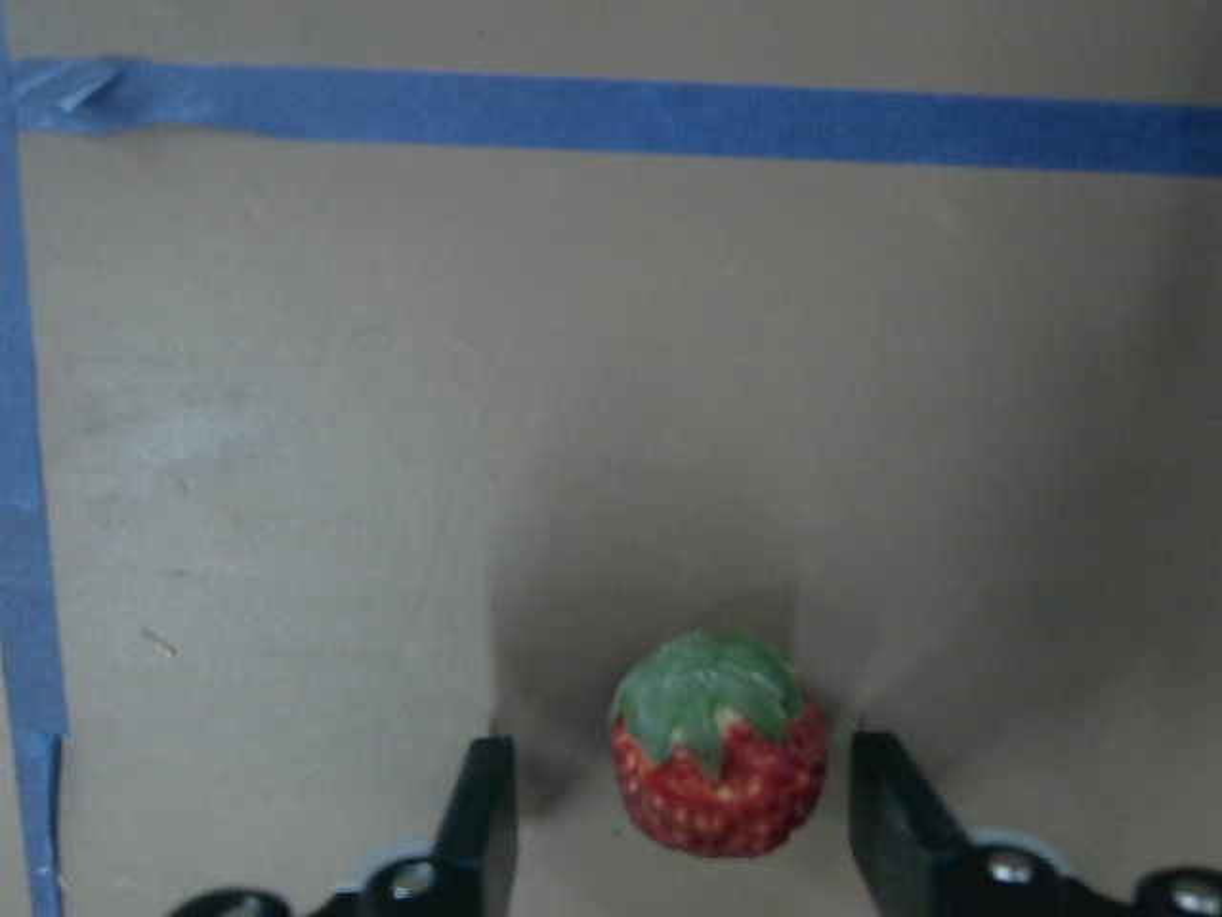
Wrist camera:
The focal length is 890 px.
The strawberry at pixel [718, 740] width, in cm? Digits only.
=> 3.1
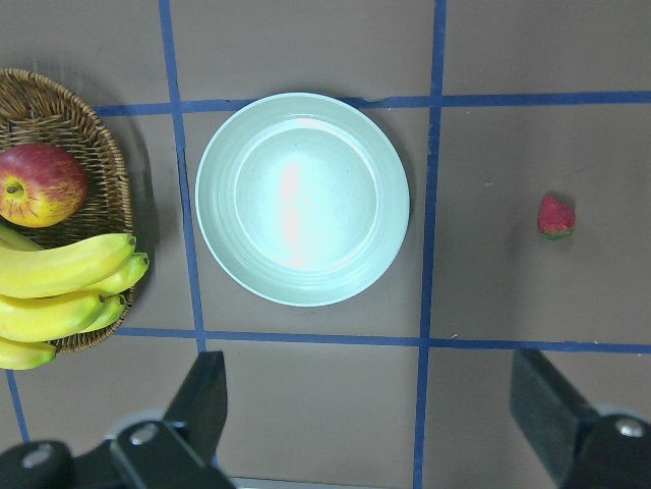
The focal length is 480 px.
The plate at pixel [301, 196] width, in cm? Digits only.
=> 19.6
